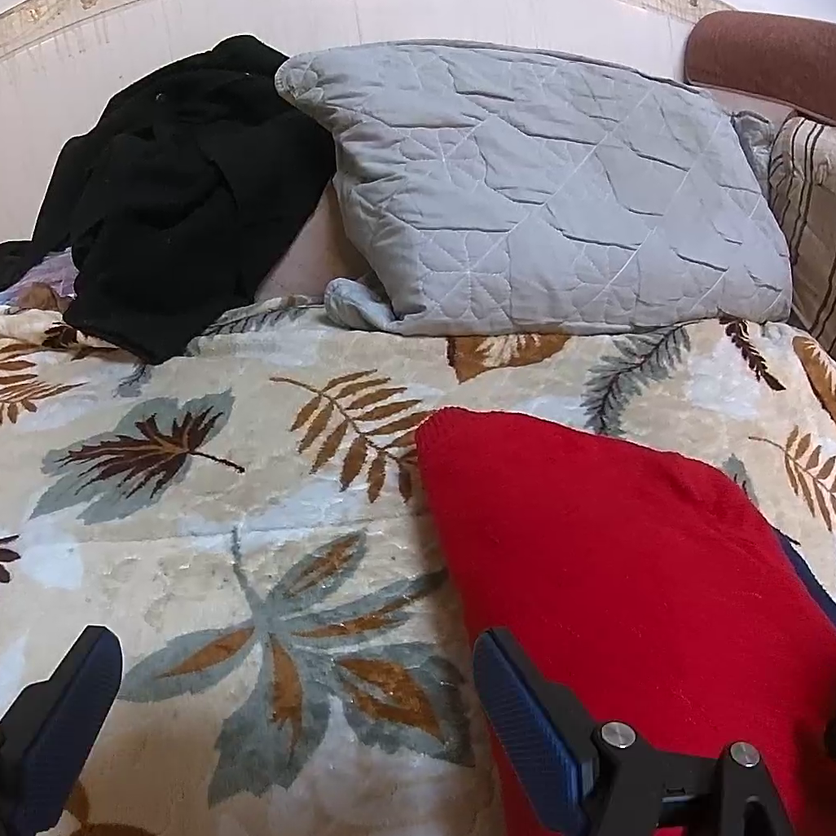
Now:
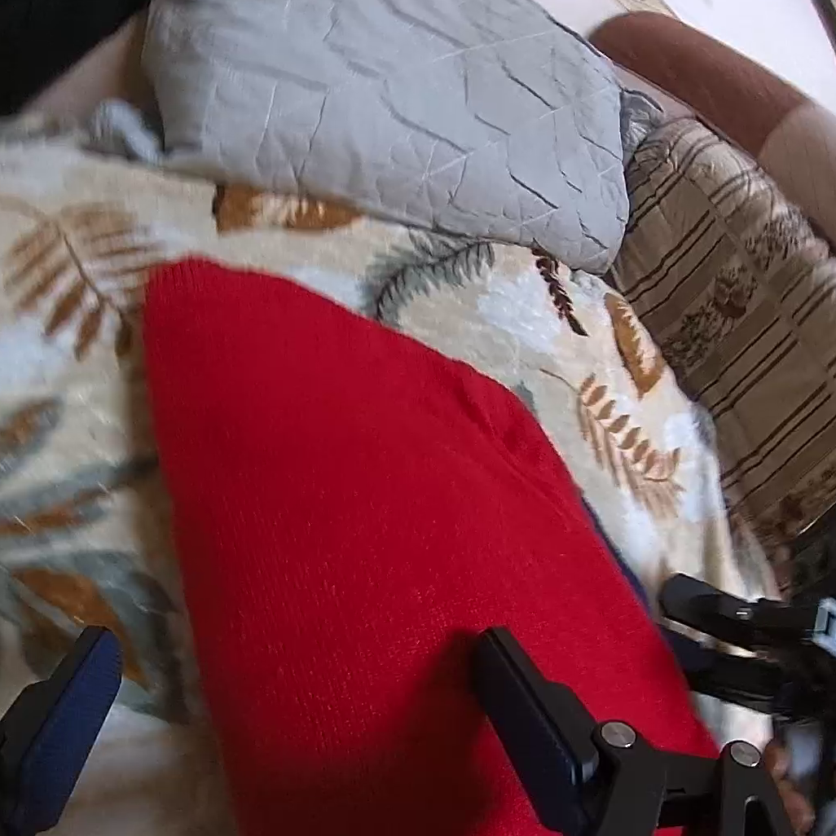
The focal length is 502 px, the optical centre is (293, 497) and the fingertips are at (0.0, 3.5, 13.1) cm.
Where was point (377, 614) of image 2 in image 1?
[599, 660]
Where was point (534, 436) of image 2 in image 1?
[737, 501]
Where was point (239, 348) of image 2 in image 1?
[498, 479]
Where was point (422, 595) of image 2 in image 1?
[632, 643]
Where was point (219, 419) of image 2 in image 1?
[491, 534]
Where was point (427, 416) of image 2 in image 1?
[641, 503]
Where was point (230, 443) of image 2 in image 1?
[501, 550]
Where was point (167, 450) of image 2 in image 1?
[450, 563]
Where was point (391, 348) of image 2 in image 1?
[610, 453]
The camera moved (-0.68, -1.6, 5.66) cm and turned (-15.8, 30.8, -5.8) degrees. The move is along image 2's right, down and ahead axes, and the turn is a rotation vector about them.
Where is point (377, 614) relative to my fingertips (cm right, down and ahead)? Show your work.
Match in image 1: (599, 660)
Lens distortion: too large to triangulate
Estimated depth ~ 11.9 cm
Right of the camera = (x - centre x) * depth / focal length = (377 - 293) * 11.9 / 502 = 2.0 cm
Down from the camera = (y - centre y) * depth / focal length = (614 - 497) * 11.9 / 502 = 2.8 cm
From the fingertips = (right, down, depth) - fingertips = (2.0, 2.8, 11.9) - (0.0, 3.5, 13.1) = (2.0, -0.7, -1.2) cm
Between the fingers? maybe
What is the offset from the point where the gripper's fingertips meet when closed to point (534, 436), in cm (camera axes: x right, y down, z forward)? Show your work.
Match in image 1: (737, 501)
Lens distortion: too large to triangulate
Estimated depth ~ 21.6 cm
Right of the camera ~ 11.4 cm
Down from the camera ~ -2.9 cm
From the fingertips = (right, down, depth) - fingertips = (11.4, -2.9, 21.6) - (0.0, 3.5, 13.1) = (11.4, -6.4, 8.5) cm
Between the fingers? no
